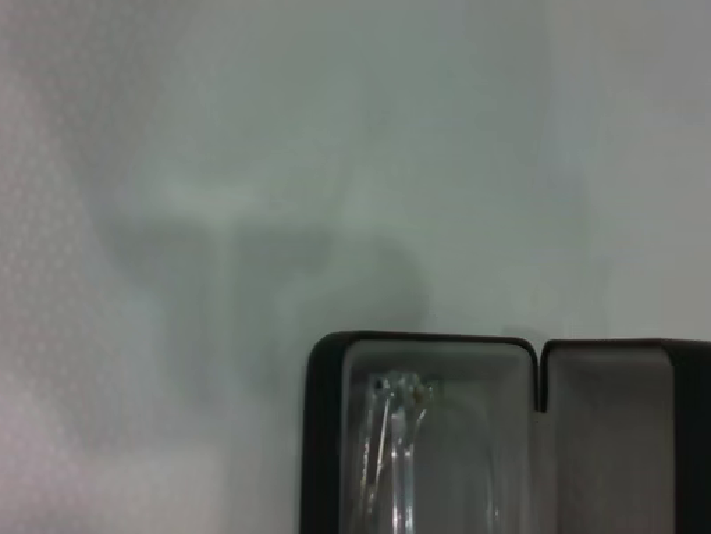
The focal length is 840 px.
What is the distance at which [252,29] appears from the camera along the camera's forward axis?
18.3 cm

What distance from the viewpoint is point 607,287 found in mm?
251

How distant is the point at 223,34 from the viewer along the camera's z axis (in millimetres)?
179

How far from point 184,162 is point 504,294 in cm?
9.5

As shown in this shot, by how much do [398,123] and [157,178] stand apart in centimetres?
6.4

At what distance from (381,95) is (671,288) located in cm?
12.5

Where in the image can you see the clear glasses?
(405, 479)

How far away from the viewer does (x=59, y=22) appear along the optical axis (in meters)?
0.160

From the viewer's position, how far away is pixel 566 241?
0.790 feet

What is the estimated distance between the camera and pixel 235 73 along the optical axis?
0.591 feet

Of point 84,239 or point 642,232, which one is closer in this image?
point 84,239

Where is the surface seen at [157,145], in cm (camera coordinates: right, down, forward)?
(-4.0, -2.5, 17.0)

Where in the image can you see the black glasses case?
[523, 465]

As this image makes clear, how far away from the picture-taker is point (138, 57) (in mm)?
168

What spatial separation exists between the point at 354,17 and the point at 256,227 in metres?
0.058

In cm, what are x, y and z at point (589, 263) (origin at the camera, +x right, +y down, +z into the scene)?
(6.8, -0.1, 24.6)

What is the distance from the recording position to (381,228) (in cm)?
20.2

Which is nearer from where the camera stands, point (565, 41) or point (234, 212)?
point (234, 212)
